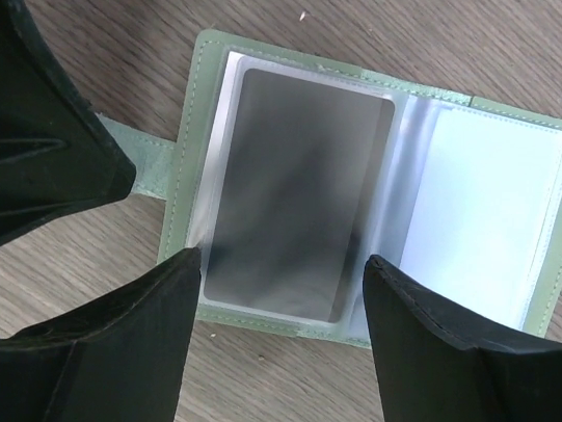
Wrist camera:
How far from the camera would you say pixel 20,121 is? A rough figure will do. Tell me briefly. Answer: About 9 cm from the camera.
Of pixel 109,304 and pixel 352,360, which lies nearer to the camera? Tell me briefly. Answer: Looks like pixel 109,304.
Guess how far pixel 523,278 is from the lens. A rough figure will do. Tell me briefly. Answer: Estimated at 17 cm.
